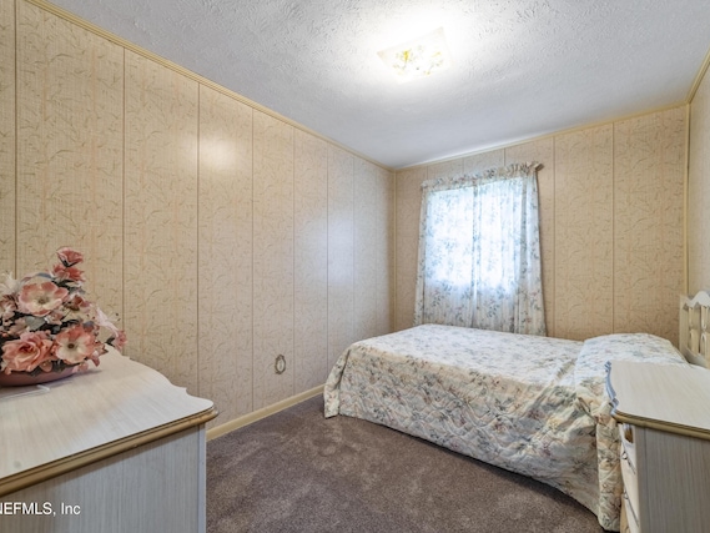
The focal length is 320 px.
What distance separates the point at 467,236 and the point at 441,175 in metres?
0.78

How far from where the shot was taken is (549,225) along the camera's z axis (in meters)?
3.05

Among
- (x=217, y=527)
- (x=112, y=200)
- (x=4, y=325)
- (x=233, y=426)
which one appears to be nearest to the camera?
(x=4, y=325)

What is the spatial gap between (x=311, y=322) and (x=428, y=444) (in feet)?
4.35

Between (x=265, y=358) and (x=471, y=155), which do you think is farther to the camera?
(x=471, y=155)

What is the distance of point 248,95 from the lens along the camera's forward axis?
228 cm

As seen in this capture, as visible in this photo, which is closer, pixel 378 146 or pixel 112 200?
pixel 112 200

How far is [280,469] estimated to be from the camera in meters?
1.83

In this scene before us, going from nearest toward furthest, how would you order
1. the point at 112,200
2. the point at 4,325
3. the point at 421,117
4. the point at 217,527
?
the point at 4,325
the point at 217,527
the point at 112,200
the point at 421,117

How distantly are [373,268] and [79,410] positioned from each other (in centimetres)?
309

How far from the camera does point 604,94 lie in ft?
7.71

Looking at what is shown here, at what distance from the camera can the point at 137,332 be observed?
1763 mm

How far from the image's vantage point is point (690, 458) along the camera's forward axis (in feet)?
2.62

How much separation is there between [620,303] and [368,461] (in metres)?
2.40

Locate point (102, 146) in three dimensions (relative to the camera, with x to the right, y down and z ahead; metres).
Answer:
(-1.34, -0.64, 1.65)

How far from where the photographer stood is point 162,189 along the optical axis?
189 centimetres

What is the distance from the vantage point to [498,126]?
2.82 metres

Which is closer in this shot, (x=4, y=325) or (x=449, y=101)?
(x=4, y=325)

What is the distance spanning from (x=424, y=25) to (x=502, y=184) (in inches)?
77.2

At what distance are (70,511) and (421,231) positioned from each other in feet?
11.5

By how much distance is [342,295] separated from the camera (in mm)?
3226

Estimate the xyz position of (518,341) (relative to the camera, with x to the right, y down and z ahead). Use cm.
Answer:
(135, 63, 275)

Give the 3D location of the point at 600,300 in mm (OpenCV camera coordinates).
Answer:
(2072, 286, 2817)
